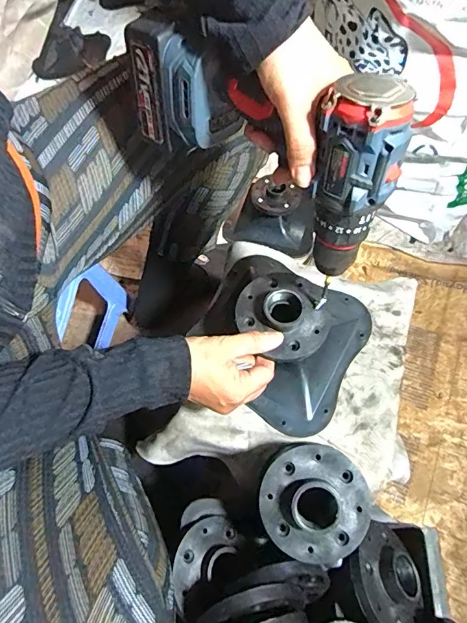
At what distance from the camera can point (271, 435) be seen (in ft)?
1.480

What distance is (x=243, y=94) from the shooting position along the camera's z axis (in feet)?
1.084

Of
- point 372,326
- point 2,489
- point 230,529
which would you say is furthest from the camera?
point 372,326

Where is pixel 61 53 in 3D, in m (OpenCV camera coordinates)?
(-0.441, -0.663, 1.085)

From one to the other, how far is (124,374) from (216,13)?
0.283 meters

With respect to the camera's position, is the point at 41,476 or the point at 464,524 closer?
the point at 41,476

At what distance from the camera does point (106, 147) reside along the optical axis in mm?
465

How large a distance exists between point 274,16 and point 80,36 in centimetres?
106.0

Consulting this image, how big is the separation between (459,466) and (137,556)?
21.91 inches

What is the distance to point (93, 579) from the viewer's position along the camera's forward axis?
29.4 cm

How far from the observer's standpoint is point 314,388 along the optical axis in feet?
1.506

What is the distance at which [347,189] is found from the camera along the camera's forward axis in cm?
30.2

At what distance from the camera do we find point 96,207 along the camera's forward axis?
48.1 cm

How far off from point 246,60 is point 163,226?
32.9 centimetres

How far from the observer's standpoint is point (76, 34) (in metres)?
1.091

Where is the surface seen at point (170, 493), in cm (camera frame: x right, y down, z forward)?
(-8.6, 25.1, 58.3)

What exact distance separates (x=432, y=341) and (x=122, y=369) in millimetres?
598

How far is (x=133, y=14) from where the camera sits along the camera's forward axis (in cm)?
122.9

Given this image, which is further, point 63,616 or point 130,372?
point 130,372

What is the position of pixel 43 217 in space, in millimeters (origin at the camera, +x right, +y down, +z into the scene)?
(-179, -88, 398)

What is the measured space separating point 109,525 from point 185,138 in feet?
1.077

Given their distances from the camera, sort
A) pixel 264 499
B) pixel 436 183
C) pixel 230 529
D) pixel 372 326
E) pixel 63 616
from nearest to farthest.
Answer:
pixel 63 616, pixel 264 499, pixel 230 529, pixel 372 326, pixel 436 183

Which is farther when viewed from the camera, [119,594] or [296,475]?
[296,475]
